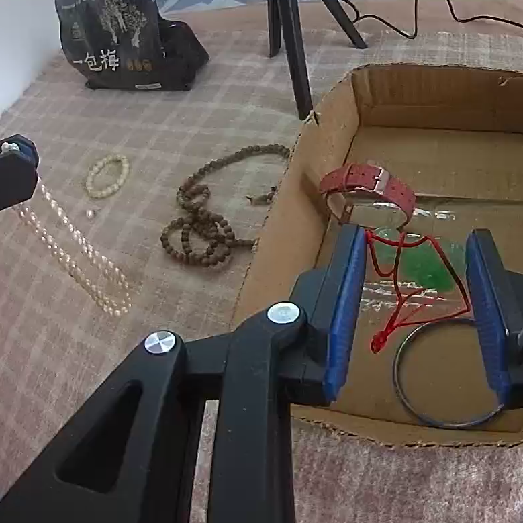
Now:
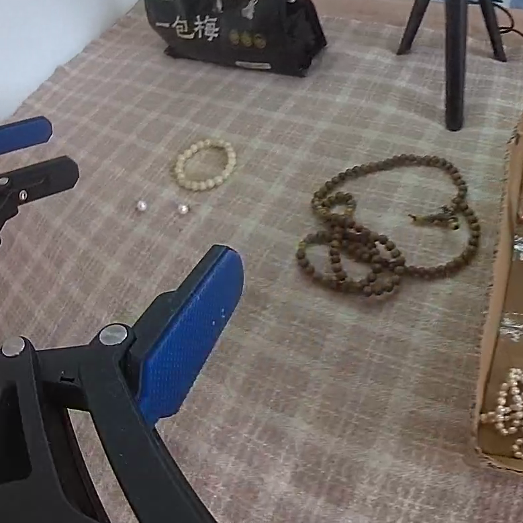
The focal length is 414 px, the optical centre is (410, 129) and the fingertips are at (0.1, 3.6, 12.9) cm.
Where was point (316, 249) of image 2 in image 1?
[174, 233]
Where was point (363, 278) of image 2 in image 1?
[203, 252]
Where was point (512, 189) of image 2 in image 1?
[315, 165]
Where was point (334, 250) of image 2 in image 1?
[184, 232]
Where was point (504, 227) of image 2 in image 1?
[284, 198]
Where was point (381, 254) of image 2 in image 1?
[217, 231]
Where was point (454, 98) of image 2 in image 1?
[299, 90]
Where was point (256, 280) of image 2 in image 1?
[135, 262]
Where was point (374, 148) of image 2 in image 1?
[231, 143]
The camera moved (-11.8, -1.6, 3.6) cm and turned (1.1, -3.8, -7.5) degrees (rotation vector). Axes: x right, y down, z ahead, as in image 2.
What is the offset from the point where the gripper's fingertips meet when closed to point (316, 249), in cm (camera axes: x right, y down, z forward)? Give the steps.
Match in image 1: (174, 233)
Lens distortion: too large to triangulate
Depth by eye ≈ 27.0 cm
Right of the camera ≈ -6.4 cm
Down from the camera ≈ 8.3 cm
Offset = (right, down, depth) - fingertips = (-6.4, 8.3, 27.0) - (0.1, 3.6, 12.9) = (-6.5, 4.7, 14.1) cm
If I closed now, would that point be between the fingertips? no
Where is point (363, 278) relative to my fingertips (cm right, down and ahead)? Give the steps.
Match in image 1: (203, 252)
Lens distortion: too large to triangulate
Depth by eye ≈ 24.6 cm
Right of the camera ≈ -2.9 cm
Down from the camera ≈ 9.4 cm
Offset = (right, down, depth) - fingertips = (-2.9, 9.4, 24.6) - (0.1, 3.6, 12.9) = (-3.0, 5.8, 11.7) cm
If I closed now, would that point be between the fingertips? no
